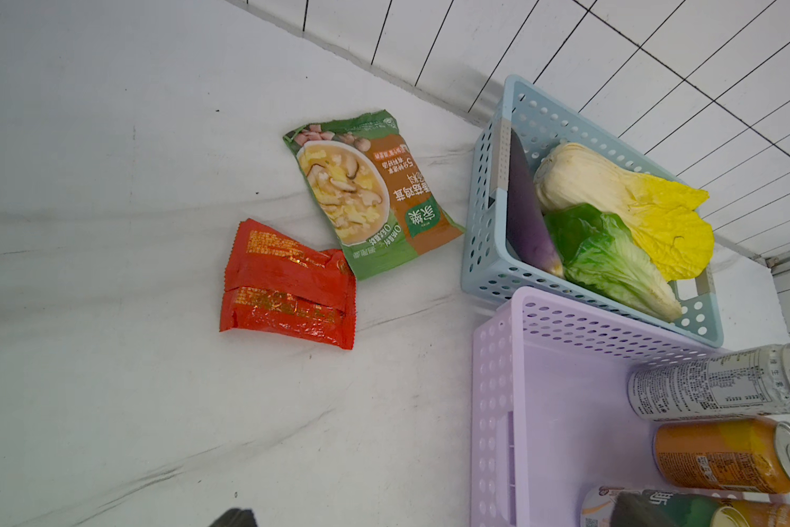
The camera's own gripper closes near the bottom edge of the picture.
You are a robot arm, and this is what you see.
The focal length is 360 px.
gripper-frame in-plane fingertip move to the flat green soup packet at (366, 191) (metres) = 0.039 to the left, 0.036 up
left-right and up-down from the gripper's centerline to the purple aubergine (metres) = 0.114 to the right, 0.011 up
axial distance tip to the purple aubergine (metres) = 0.286
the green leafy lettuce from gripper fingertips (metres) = 0.313
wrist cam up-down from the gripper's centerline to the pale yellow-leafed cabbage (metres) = 0.023 up
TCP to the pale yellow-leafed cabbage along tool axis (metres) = 0.337
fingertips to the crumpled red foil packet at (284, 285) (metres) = 0.202
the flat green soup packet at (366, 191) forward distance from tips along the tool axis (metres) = 0.286
